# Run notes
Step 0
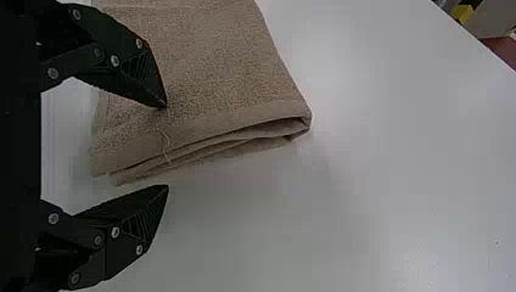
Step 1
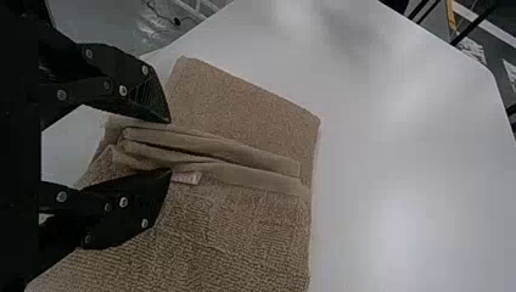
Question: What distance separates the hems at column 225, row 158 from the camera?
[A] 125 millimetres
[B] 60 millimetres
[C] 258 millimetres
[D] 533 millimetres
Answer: C

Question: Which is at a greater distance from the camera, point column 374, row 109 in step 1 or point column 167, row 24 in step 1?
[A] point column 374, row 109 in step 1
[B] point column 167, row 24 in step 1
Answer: B

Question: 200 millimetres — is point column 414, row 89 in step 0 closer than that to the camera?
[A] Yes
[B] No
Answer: B

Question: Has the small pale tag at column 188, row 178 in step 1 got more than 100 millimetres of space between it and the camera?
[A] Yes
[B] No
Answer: A

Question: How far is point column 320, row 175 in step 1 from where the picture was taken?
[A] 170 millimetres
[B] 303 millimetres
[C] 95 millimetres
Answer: B

